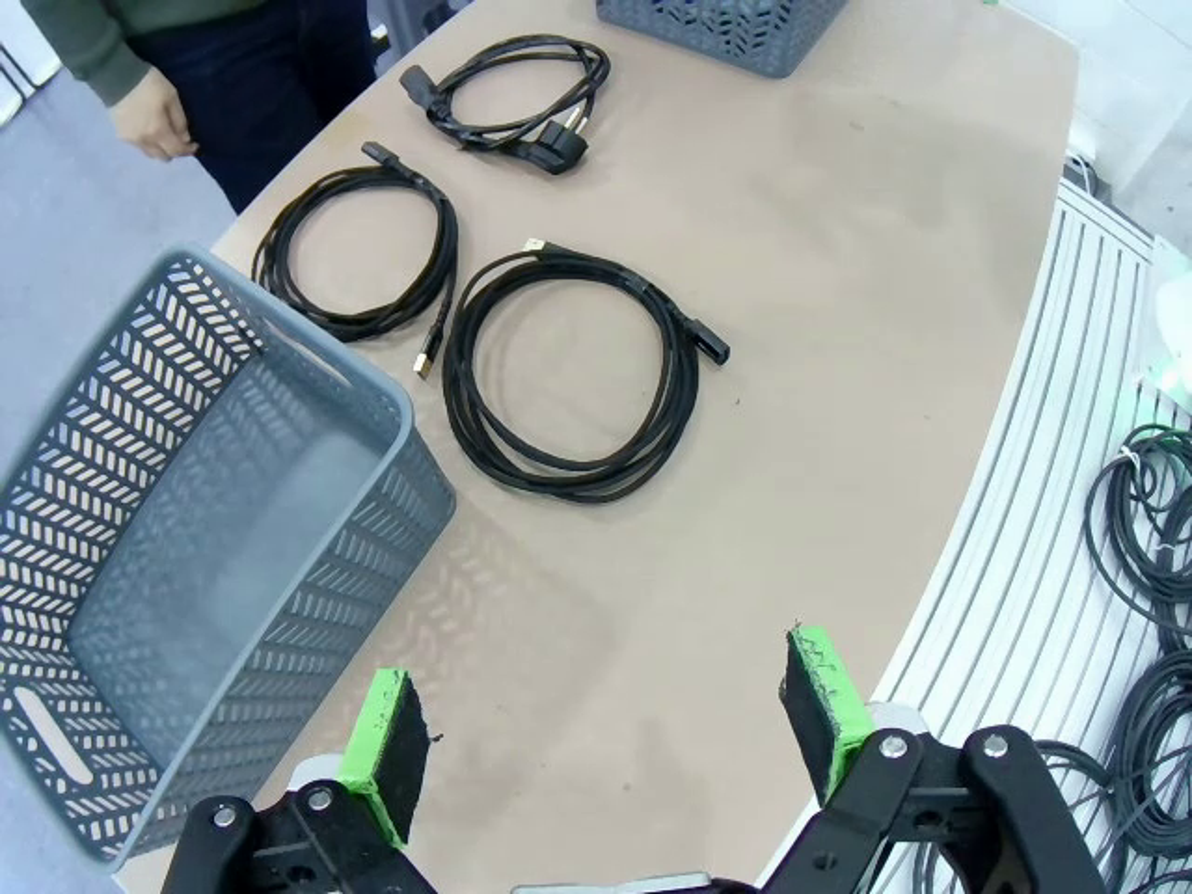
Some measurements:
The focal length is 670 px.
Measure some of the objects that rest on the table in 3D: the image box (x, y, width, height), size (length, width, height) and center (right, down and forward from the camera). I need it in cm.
black power cord: [443, 240, 287, 263], [17.7, 16.7, 1.6], [-1.7, -4.9, 42.7] cm
black power cord: [400, 34, 211, 141], [17.7, 15.3, 3.5], [-6.4, -30.0, 50.6] cm

